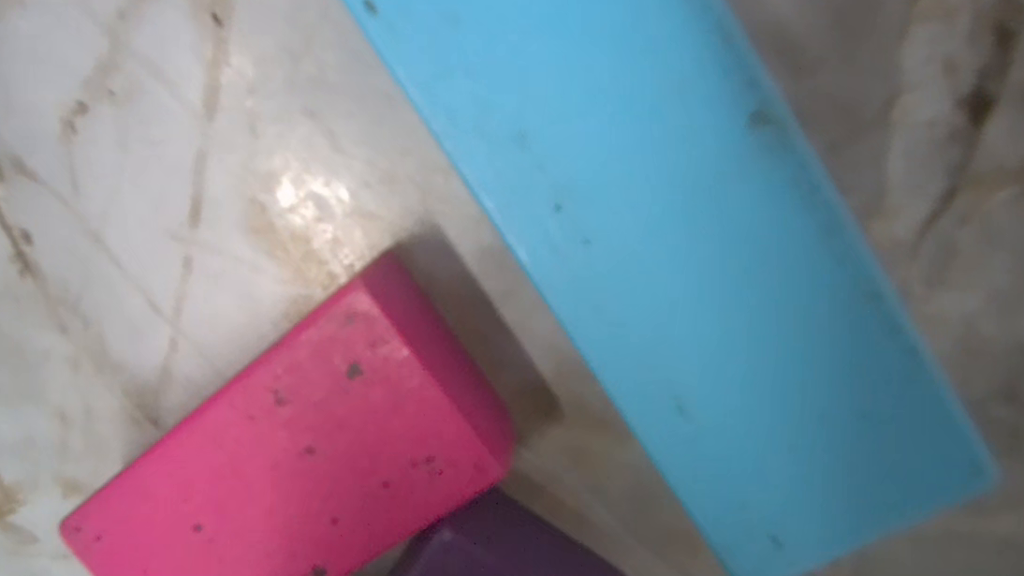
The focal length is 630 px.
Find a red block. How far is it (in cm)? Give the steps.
Position in the image: (355, 434)
Opposite edges: (222, 389), (361, 566)
Size in pixels = √((361 − 222)² + (566 − 389)²) = 225 px
True size ≈ 2.7 cm
Depth = focal length × true size ÷ size in pixels = 630 × 2.7 ÷ 225 = 7.6 cm
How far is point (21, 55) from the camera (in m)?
0.086
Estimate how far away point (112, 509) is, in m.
0.086
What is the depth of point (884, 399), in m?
0.063
